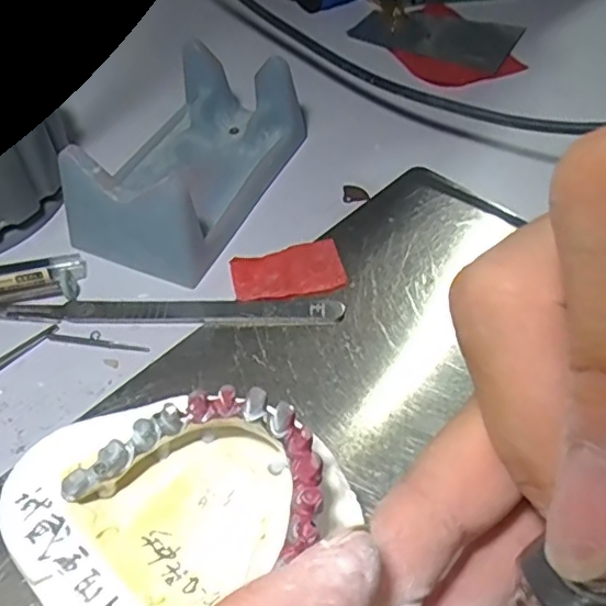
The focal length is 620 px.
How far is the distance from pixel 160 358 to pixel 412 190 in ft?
0.435

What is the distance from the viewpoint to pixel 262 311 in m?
0.230

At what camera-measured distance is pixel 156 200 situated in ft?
0.727

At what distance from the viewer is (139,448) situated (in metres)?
0.138

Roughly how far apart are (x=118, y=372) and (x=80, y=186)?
0.073 metres

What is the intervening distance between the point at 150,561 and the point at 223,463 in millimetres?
26

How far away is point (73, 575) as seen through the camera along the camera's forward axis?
4.94 inches

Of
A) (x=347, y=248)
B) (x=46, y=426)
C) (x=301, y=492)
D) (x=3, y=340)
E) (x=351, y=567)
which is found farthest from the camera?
(x=347, y=248)

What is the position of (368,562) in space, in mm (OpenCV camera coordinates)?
(9, 34, 82)

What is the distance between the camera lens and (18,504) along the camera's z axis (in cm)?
13.5

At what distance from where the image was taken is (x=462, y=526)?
0.101 m

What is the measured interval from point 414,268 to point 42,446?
15.3 cm

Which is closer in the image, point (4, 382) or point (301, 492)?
point (301, 492)

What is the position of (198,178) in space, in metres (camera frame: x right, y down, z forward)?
(-0.046, -0.055, 0.272)

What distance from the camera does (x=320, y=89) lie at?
0.336m

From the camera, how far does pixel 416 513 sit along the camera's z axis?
101 millimetres

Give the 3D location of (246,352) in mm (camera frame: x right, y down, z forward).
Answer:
(-20, 18, 221)

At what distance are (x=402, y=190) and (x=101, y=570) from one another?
0.662 ft

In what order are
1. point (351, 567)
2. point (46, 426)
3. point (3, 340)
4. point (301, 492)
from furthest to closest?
1. point (3, 340)
2. point (46, 426)
3. point (301, 492)
4. point (351, 567)

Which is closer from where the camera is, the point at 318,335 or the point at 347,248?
the point at 318,335

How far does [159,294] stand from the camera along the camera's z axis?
9.42 inches

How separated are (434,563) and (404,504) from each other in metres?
0.010

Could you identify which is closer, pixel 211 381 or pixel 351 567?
pixel 351 567
